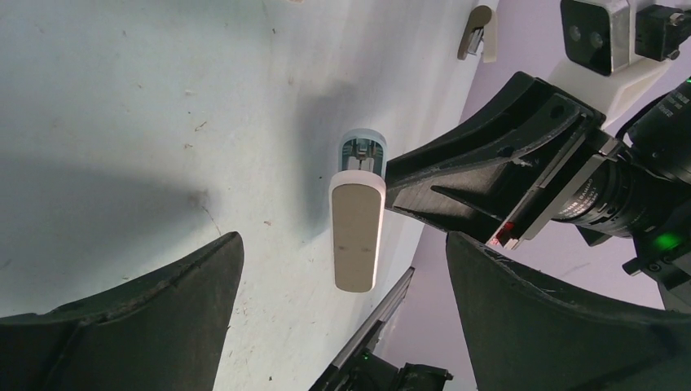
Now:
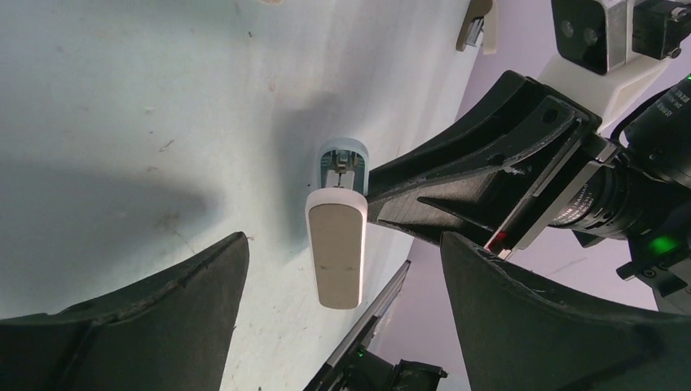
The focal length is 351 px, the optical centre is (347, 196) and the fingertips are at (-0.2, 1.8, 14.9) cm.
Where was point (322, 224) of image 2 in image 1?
[344, 204]
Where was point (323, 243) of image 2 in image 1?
[343, 222]
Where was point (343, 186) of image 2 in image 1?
[364, 170]
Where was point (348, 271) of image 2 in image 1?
[364, 252]
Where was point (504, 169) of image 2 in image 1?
[513, 161]
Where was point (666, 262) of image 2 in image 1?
[670, 256]
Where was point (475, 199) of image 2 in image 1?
[485, 190]
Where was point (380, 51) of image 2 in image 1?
[387, 55]
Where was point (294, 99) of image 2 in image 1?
[311, 93]
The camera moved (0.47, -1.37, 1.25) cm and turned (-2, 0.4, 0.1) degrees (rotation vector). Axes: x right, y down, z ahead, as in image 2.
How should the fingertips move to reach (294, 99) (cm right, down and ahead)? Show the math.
Match in image 1: (311, 93)
Lens distortion: small
Corrected for the turn = (311, 93) rotated by (2, -0.4, -0.1) degrees = (308, 80)
Disparity in y = 80 - 99 = -19 px
Pixels from centre = 80 - 196 = -116 px
Depth = (focal length × move down - pixels from centre × move ahead) / disparity = (351 × (-1.37) - (-116) × 1.25) / (-19) = (-480.87 - (-145)) / (-19) = -335.87 / (-19) = 17.7 cm
Right of the camera = (x - centre x) × depth / focal length = (294 - 347) × 17.7 / 351 = -2.7 cm
Down from the camera = (y - centre y) × depth / focal length = (99 - 196) × 17.7 / 351 = -4.9 cm
Offset = (right, down, depth) - fingertips = (-2.7, -4.9, 17.7) - (-0.2, 1.8, 14.9) = (-2.5, -6.7, 2.8) cm
If I closed now, would that point be between the fingertips? no
